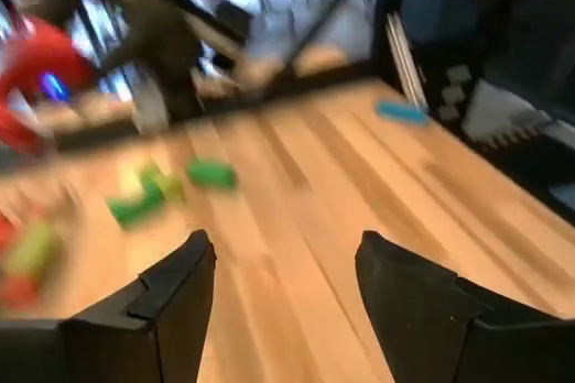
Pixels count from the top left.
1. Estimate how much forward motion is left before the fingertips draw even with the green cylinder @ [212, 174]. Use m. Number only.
0.350
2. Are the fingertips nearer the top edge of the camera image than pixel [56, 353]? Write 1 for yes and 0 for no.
1
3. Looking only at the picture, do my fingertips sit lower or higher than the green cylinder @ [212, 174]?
lower
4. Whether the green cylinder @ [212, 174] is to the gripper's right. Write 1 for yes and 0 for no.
0
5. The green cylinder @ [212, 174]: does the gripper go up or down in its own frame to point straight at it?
down
